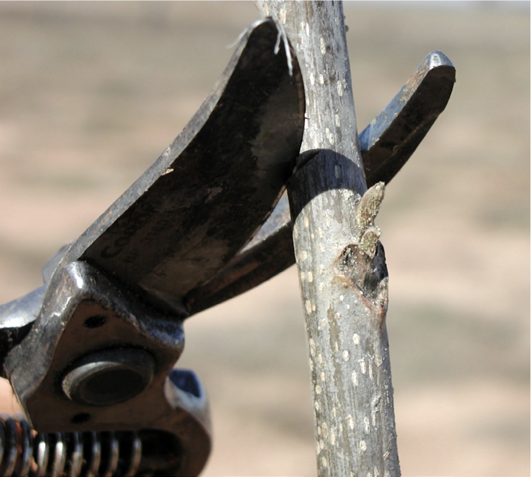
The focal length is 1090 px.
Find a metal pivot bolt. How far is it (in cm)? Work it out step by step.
Position in the image: (108, 376)
Edge pixels: (63, 389), (154, 364)
Size in pixels = sqrt((154 - 63)**2 + (389 - 364)**2) = 94 px
Real size ~ 1.5 cm
Depth = focal length * real size / size in pixels = 1090 * 1.5 / 94 = 17.4 cm
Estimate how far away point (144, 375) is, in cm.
17.4
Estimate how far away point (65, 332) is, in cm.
16.1
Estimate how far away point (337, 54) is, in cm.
15.7
